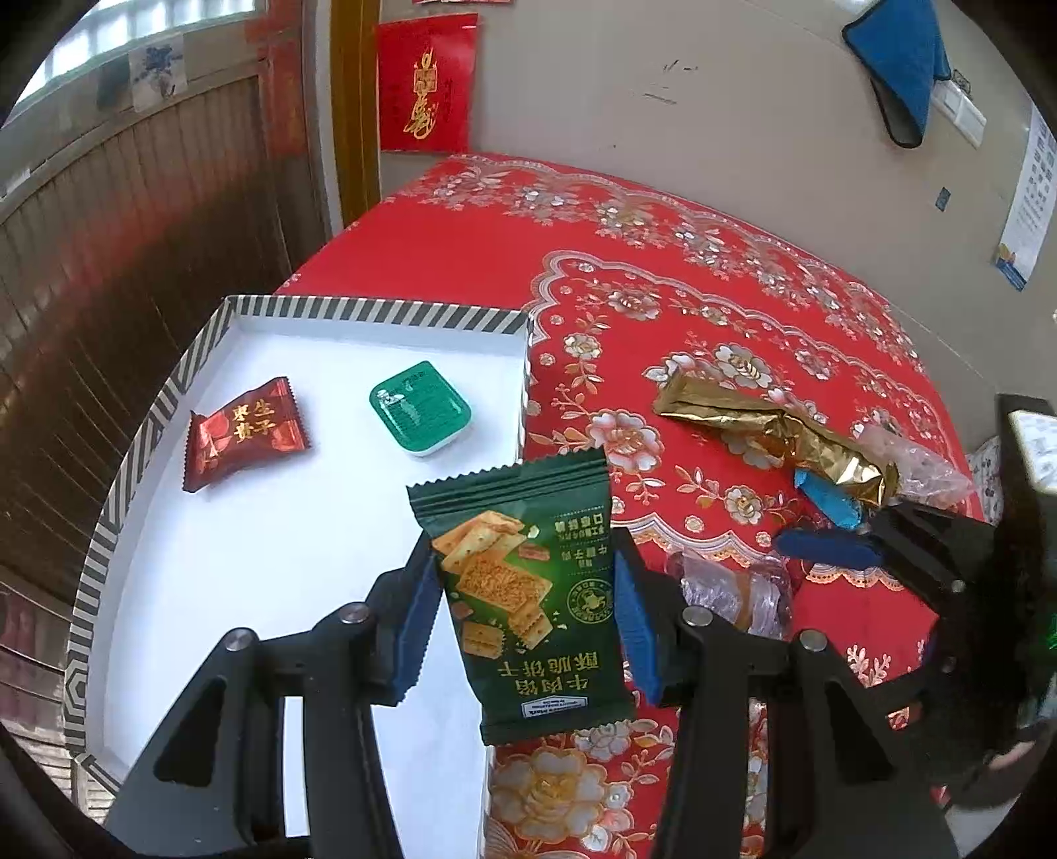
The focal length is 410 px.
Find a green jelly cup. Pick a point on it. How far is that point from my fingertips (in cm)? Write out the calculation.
Where the fingertips would meet: pixel (522, 542), depth ≈ 13.1 cm
Green jelly cup: pixel (421, 408), depth ≈ 21.0 cm
Forward = object depth - fingertip depth = 21.0 - 13.1 = 7.9 cm
Right of the fingertips ≈ -5.4 cm
Down from the fingertips ≈ -4.9 cm
Total distance = √(forward² + right² + down²) = √(7.9² + (-5.4)² + (-4.9)²) = 10.8 cm
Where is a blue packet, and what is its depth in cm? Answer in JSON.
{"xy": [826, 499], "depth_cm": 22.2}
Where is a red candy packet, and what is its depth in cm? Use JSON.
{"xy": [244, 440], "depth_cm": 18.3}
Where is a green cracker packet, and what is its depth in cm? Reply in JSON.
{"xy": [528, 589], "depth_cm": 10.3}
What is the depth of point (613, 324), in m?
0.303
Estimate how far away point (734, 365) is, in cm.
30.1
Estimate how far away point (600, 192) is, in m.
0.481
